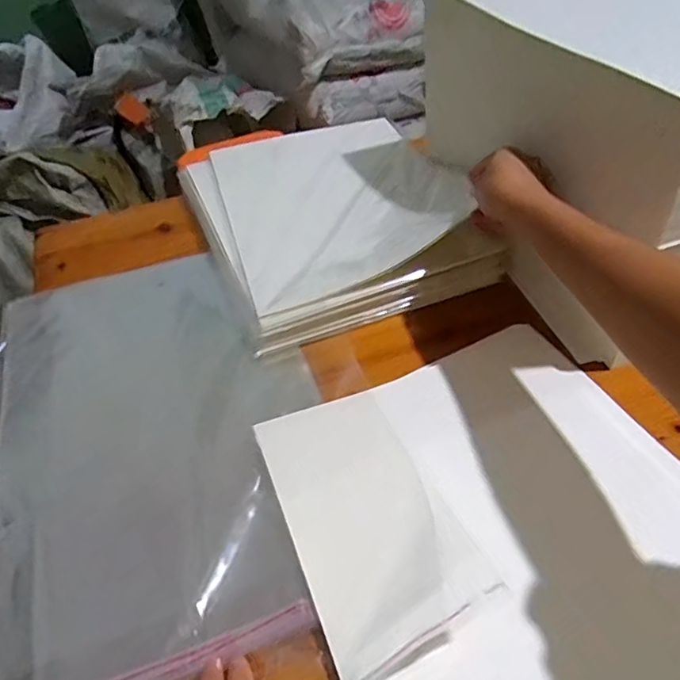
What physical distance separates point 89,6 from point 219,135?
86.0 cm

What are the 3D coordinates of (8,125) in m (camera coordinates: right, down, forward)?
(-1.062, -0.686, 1.801)

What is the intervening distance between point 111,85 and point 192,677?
1.85 m

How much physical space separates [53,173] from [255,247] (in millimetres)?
1245

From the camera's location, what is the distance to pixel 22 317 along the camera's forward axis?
0.63 metres

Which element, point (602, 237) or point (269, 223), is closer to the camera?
point (602, 237)

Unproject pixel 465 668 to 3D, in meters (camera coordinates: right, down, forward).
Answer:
(0.076, 0.198, 0.339)

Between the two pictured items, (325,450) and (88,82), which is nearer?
(325,450)

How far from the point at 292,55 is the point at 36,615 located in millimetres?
1601

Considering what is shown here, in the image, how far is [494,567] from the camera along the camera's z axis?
37.7 centimetres

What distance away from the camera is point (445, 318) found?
0.55 metres

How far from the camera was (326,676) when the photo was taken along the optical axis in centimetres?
34.6

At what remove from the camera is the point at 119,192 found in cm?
165.3

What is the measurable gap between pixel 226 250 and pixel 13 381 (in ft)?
0.83

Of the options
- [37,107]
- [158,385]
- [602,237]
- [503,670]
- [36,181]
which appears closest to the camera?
[503,670]

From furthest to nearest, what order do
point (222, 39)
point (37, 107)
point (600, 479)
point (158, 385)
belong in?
point (222, 39), point (37, 107), point (158, 385), point (600, 479)

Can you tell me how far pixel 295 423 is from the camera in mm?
472

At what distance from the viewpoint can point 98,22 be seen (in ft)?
6.61

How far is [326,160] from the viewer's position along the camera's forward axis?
0.77 metres

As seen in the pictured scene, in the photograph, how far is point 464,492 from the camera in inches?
16.43

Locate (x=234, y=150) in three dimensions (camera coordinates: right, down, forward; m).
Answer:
(-0.151, -0.272, 0.810)

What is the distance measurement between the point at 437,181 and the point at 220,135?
1181 millimetres

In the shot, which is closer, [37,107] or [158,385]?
[158,385]
